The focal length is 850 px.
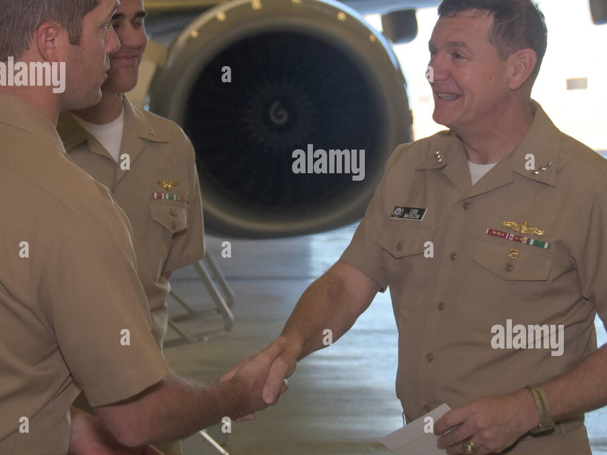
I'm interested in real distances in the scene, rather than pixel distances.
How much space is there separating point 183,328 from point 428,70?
323 centimetres

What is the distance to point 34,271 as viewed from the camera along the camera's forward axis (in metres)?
1.03

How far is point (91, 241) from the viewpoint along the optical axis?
1035 millimetres

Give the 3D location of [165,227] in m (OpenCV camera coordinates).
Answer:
(-0.35, 0.00, 2.18)

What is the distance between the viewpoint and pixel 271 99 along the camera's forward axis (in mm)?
3481

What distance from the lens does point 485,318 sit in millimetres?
1548

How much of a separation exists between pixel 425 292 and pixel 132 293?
28.0 inches

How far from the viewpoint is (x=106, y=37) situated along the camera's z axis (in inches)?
47.6

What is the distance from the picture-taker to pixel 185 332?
4574 mm

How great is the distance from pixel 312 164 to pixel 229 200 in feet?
1.25

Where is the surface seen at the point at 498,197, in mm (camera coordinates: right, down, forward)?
(372, -58, 1608)

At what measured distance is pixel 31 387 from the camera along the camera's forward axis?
3.57 feet

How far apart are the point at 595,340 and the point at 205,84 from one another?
231cm

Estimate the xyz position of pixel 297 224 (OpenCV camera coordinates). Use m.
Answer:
(-0.03, -0.01, 3.42)

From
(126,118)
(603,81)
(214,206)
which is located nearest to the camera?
(126,118)

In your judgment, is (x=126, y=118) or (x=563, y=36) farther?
(x=563, y=36)

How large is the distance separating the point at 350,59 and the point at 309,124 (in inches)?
12.3

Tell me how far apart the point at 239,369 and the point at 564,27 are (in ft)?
22.6

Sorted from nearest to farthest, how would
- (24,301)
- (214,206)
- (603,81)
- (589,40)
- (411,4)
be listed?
(24,301) < (214,206) < (411,4) < (589,40) < (603,81)

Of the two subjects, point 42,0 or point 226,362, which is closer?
point 42,0

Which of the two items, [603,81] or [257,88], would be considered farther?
[603,81]

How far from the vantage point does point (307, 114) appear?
3.50 m

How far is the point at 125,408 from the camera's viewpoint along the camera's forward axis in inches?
44.1
